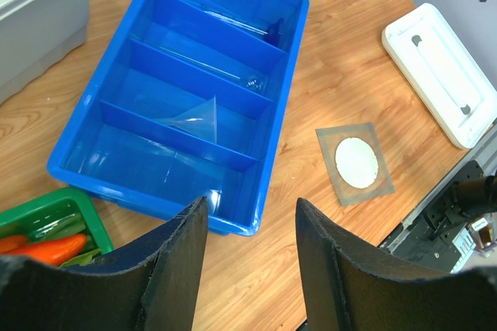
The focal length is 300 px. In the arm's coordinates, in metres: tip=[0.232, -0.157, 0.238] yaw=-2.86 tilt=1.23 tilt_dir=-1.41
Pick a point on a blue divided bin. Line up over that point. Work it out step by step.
Blue divided bin: pixel (198, 49)
Spot straight below the gripper: (186, 240)
Gap right in the picture ≈ -0.006 m, ignoring height (the point only appears right of the landing spot because of the viewpoint)
Gap up in the picture ≈ 0.262 m
Picture right, in the arm's axes = (cos(yaw), sin(yaw)) = (cos(-2.86), sin(-2.86)) = (-0.961, -0.278)
Picture up, in the arm's axes = (-sin(yaw), cos(yaw)) = (0.278, -0.961)
Move = gap right × picture right + gap up × picture up = -0.006 × (-0.961, -0.278) + 0.262 × (0.278, -0.961) = (0.079, -0.250) m
Goal = tip + move = (0.232, -0.157) + (0.079, -0.250) = (0.311, -0.407) m
Distance to move = √(0.079² + (-0.250)²) = 0.262 m
Already lined up (within 0.02 m)? 0.262 ≥ 0.02, so no
